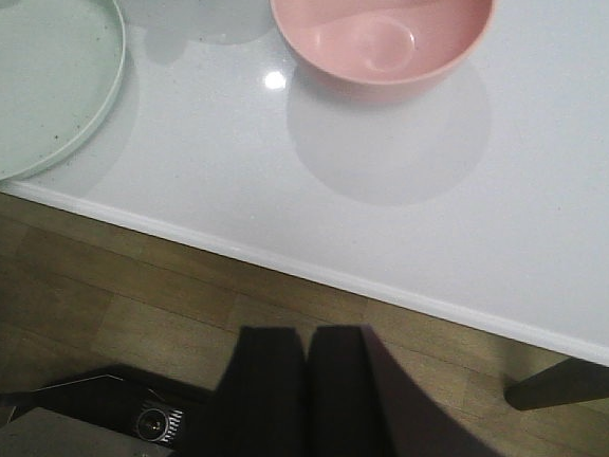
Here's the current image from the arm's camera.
Query: From the camera, how far is the point at column 326, row 305, in centimetres?
Result: 111.4
Query: What's the spatial distance between the point at column 598, row 222 and the point at column 515, row 160, in centimetres?
Result: 6.2
Query: Ranking the point at column 598, row 222 and the point at column 276, row 318 by distance from the camera, which comes out farther?
Result: point at column 276, row 318
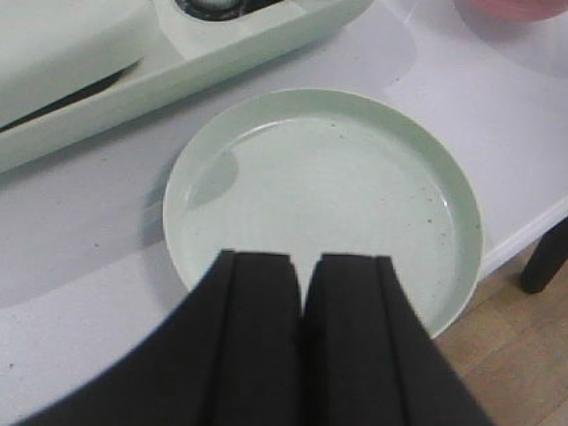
Query: From the camera, how far is the point at column 545, row 54, in centimetres?
Result: 50.4
Query: What's the spatial distance between the point at column 136, row 386 and the point at column 89, row 115, in centimetres?
Result: 31.1
Query: Ranking the point at column 408, row 190 and the point at column 136, row 386 by distance from the camera, which comes out farther?
Result: point at column 408, row 190
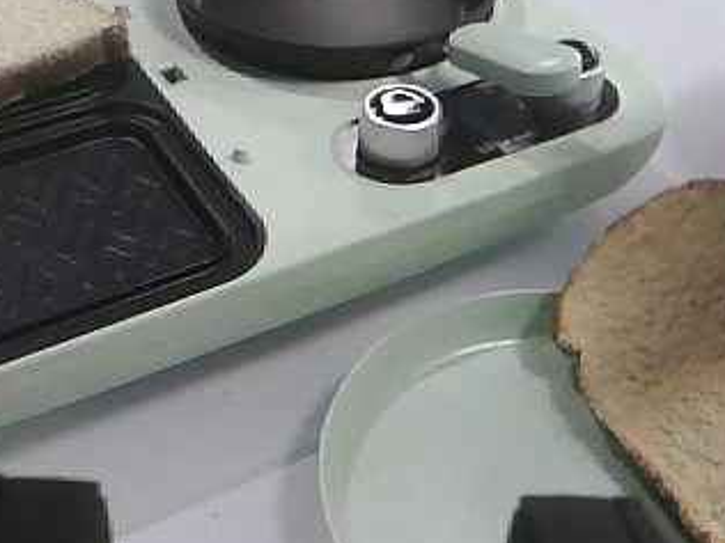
Query: From the camera, how far is the point at column 173, row 97, in centimetres?
Result: 49.3
Query: What's the spatial distance between the point at column 173, row 97 and the point at column 627, row 21, in centimetres?
Result: 30.5
Query: Ranking the point at column 361, row 326 and the point at column 645, row 459 by distance from the camera, which comes out farther?
Result: point at column 361, row 326
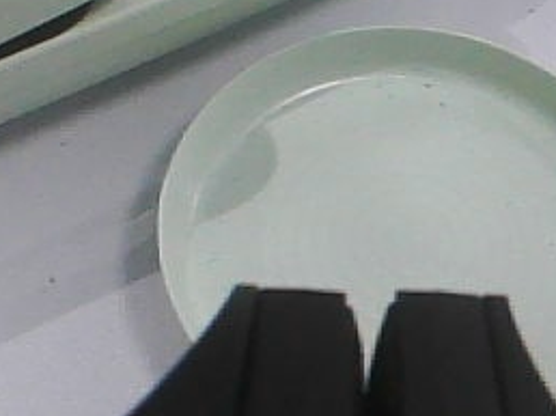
Query: From the camera, how far is the point at column 59, row 22, in centimetres?
Result: 37.0
Query: What's the spatial distance between the point at column 190, row 238 and the point at column 132, row 246, in centimetres?
Result: 2.2
